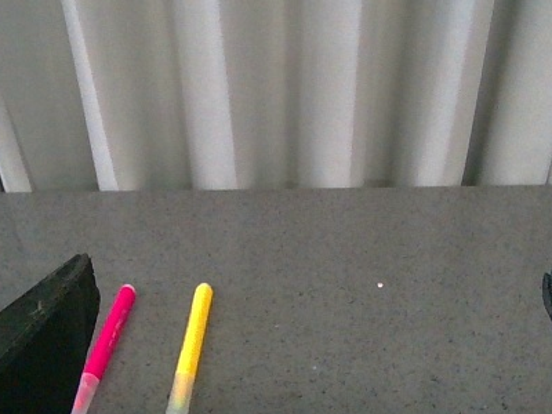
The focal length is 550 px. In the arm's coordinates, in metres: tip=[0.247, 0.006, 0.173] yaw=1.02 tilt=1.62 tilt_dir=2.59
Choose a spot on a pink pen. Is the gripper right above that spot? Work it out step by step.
Pink pen: at (97, 363)
Where the gripper would land: below the image
Gap right in the image ≈ -0.151 m
Gap up in the image ≈ 0.225 m
Image right, in the arm's axes = (cos(yaw), sin(yaw)) = (cos(1.02), sin(1.02)) = (0.523, 0.852)
Image up, in the arm's axes = (-sin(yaw), cos(yaw)) = (-0.852, 0.523)
Move = gap right · image right + gap up · image up = -0.151 · (0.523, 0.852) + 0.225 · (-0.852, 0.523) = (-0.271, -0.011) m
Target = tip + move = (0.247, 0.006) + (-0.271, -0.011) = (-0.024, -0.005) m
Distance to move = √((-0.271)² + (-0.011)²) = 0.271 m
Lined up (within 0.02 m)? 0.271 ≥ 0.02, so no
